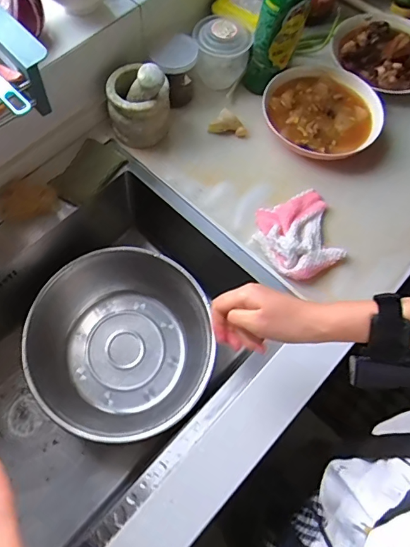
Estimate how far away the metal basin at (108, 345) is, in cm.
77.8
